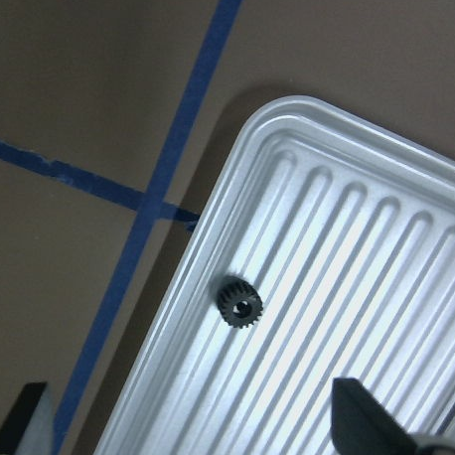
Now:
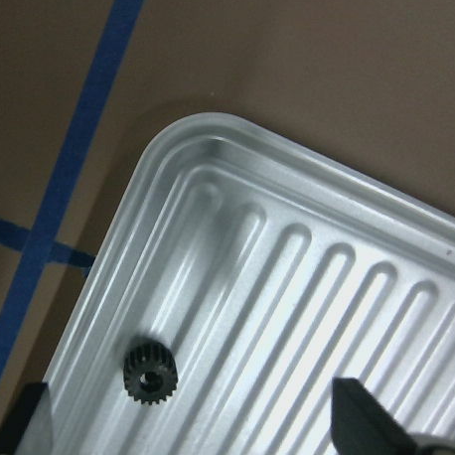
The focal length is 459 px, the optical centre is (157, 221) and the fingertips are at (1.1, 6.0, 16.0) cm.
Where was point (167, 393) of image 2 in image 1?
[254, 318]
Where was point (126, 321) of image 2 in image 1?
[219, 264]
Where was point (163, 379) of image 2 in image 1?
[252, 307]
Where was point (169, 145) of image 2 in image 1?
[259, 123]
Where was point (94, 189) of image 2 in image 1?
[197, 159]
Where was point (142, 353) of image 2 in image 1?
[234, 287]
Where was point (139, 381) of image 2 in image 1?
[233, 310]
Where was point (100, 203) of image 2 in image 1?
[201, 170]
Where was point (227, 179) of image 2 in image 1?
[302, 148]
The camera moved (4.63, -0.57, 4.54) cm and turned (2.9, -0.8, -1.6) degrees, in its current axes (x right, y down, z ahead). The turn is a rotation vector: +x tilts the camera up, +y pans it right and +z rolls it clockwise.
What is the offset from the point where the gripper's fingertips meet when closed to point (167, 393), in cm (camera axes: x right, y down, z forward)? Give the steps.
Same point in image 1: (254, 318)
Lens distortion: small
Corrected for the turn = (254, 318) rotated by (-2.9, 0.8, 1.6) degrees = (259, 346)
Shift in x = 259 − 167 = 92 px
Pixels from centre = 259 − 157 = 102 px
Depth = (focal length × move right − pixels from centre × move ahead) ÷ shift = (459 × 4.63 − 102 × 4.54) ÷ 92 = (2125.17 − 463.08) ÷ 92 = 1662.09 ÷ 92 = 18.1 cm
Right of the camera = (x − centre x) × depth ÷ focal length = (167 − 157) × 18.1 ÷ 459 = 0.4 cm
Down from the camera = (y − centre y) × depth ÷ focal length = (393 − 221) × 18.1 ÷ 459 = 6.8 cm
Offset = (right, down, depth) − fingertips = (0.4, 6.8, 18.1) − (1.1, 6.0, 16.0) = (-0.7, 0.8, 2.1) cm
Between the fingers? no
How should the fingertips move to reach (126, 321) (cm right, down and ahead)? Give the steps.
Same point in image 1: (219, 264)
Lens distortion: small
Corrected for the turn = (219, 264) rotated by (-2.9, 0.8, 1.6) degrees = (224, 289)
Shift in x = 224 − 126 = 98 px
Pixels from centre = 224 − 157 = 67 px
Depth = (focal length × move right − pixels from centre × move ahead) ÷ shift = (459 × 4.63 − 67 × 4.54) ÷ 98 = (2125.17 − 304.18) ÷ 98 = 1820.99 ÷ 98 = 18.6 cm
Right of the camera = (x − centre x) × depth ÷ focal length = (126 − 157) × 18.6 ÷ 459 = -1.3 cm
Down from the camera = (y − centre y) × depth ÷ focal length = (321 − 221) × 18.6 ÷ 459 = 4.1 cm
Offset = (right, down, depth) − fingertips = (-1.3, 4.1, 18.6) − (1.1, 6.0, 16.0) = (-2.4, -1.9, 2.6) cm
Between the fingers? no
